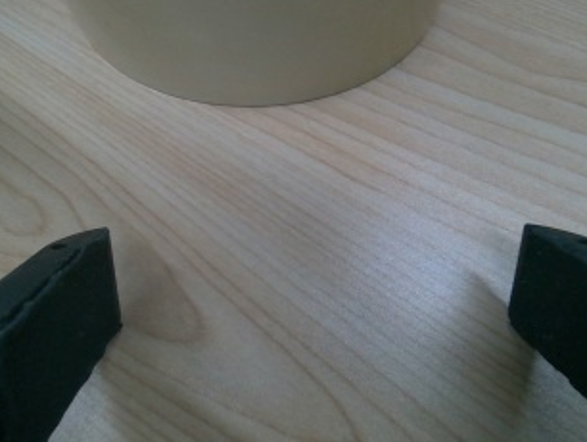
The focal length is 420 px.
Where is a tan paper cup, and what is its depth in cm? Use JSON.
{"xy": [225, 43], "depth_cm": 10.5}
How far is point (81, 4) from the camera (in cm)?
11.4
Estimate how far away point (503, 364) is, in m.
0.092
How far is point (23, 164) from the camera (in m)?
0.116
